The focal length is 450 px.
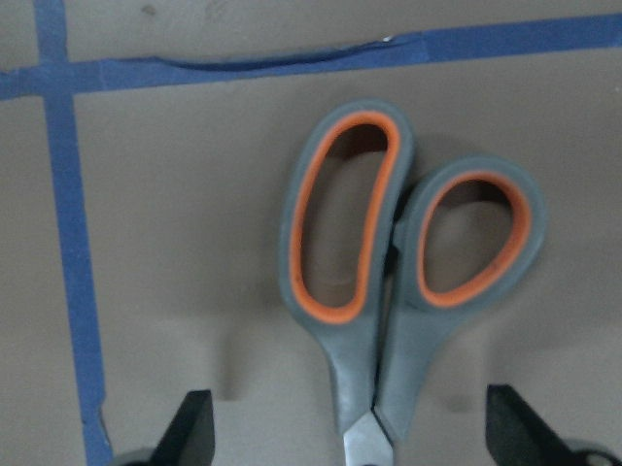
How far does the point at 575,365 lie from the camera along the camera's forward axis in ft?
0.483

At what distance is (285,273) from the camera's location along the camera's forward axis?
0.138m

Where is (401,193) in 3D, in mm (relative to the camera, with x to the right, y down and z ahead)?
(28, -13, 143)

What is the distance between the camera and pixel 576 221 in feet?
0.470

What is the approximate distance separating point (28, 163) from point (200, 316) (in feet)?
0.250

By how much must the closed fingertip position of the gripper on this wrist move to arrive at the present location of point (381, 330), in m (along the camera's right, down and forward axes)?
(0.010, -0.027, -0.017)

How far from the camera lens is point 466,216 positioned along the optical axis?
144mm

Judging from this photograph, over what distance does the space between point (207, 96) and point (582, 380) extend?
0.503 ft

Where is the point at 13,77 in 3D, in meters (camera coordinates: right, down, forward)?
(-0.098, -0.052, 0.147)

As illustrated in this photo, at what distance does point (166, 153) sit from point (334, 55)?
62 millimetres

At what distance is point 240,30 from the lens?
14.2 cm

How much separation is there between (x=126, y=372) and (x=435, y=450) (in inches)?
4.26

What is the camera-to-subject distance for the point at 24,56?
14.6cm

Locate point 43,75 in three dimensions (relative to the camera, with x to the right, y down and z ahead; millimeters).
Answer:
(-87, -52, 146)

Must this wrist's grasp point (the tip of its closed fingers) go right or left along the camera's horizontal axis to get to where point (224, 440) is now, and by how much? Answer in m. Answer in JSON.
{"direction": "left", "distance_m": 0.042}

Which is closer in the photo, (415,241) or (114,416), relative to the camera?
(415,241)

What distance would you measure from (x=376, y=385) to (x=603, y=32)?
0.130m

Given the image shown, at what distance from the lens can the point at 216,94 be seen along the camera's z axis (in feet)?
0.473

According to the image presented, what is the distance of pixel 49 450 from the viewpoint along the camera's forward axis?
0.518 feet

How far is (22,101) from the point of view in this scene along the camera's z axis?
14.7 cm

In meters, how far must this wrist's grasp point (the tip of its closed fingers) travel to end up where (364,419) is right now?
0.018

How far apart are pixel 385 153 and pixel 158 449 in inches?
4.14
